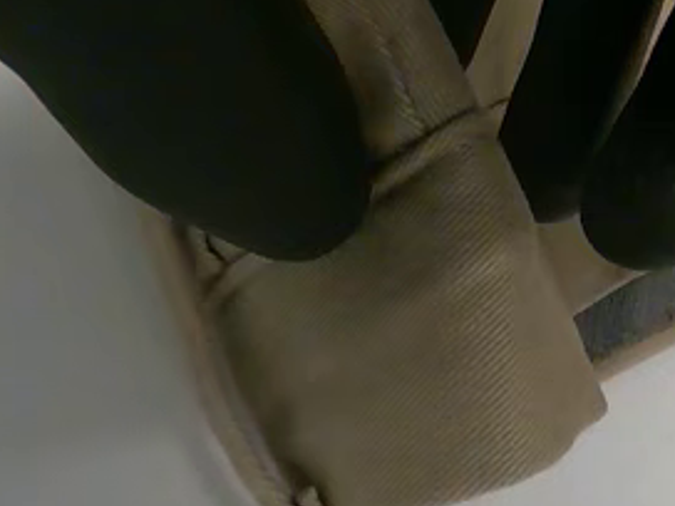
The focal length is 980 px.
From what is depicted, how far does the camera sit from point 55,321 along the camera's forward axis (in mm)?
154

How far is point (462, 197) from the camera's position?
0.111 m

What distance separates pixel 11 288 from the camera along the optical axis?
0.153 m

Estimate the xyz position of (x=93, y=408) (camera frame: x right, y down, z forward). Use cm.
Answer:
(-3.5, 2.3, 15.2)

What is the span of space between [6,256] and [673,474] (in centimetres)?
12.7

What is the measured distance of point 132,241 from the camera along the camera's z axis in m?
0.164

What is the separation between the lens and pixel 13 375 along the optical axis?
0.150 m

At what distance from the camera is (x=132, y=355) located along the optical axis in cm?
15.7

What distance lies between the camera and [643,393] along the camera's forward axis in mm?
189

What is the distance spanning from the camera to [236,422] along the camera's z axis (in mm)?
150

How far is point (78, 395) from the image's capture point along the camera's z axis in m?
0.151

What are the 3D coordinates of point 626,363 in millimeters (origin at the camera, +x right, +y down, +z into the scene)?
(57, 22, 189)

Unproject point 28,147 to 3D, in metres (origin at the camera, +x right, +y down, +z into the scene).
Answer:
(-0.047, -0.016, 0.161)
